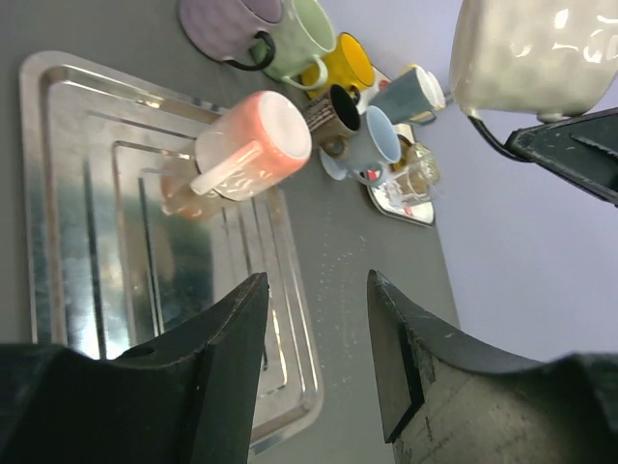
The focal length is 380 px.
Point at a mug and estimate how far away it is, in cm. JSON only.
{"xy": [224, 28], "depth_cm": 40.4}
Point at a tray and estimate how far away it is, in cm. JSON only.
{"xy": [123, 268], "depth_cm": 29.5}
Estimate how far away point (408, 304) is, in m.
0.11
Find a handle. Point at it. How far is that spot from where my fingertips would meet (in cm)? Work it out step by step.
Where the fingertips would meet: pixel (316, 281), depth ≈ 14.9 cm
Handle: pixel (209, 179), depth ≈ 33.5 cm
Ahead = object depth - fingertip depth = 33.5 - 14.9 = 18.6 cm
Right of the fingertips ≈ -9.4 cm
Down from the fingertips ≈ -6.6 cm
Straight-line distance = sqrt(ahead^2 + right^2 + down^2) = sqrt(18.6^2 + (-9.4)^2 + (-6.6)^2) = 21.9 cm
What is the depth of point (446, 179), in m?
0.92
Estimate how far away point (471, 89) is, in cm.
24.7
